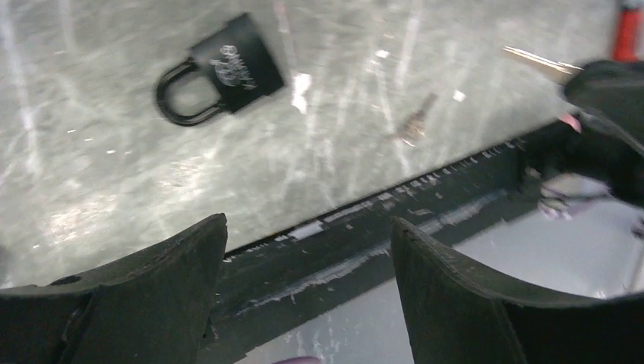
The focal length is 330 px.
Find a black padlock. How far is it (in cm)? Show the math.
Pixel: (231, 58)
Opposite edges: (157, 104), (266, 49)
Span in the image = sqrt((266 - 157)^2 + (104 - 49)^2) = 122 px
True span ≈ 8.6 cm
Depth = focal length * true span / span in the image = 330 * 8.6 / 122 = 23.3 cm
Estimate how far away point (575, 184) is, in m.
0.48
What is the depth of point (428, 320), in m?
0.10
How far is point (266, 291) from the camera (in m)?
0.33
